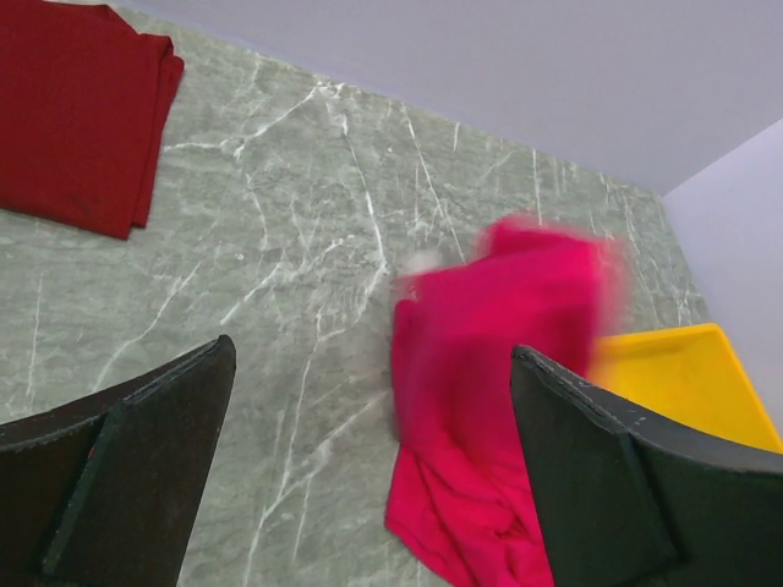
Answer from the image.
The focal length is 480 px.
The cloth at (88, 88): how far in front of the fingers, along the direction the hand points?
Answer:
0.300 m
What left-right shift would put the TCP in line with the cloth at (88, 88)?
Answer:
0.249 m to the left
